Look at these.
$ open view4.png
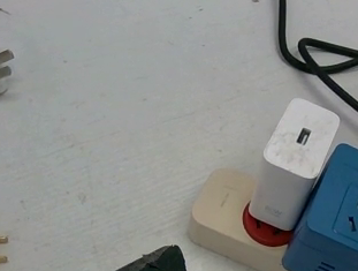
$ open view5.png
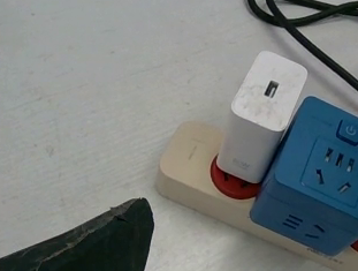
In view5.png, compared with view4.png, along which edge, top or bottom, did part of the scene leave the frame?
top
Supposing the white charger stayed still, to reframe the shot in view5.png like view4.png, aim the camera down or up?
up
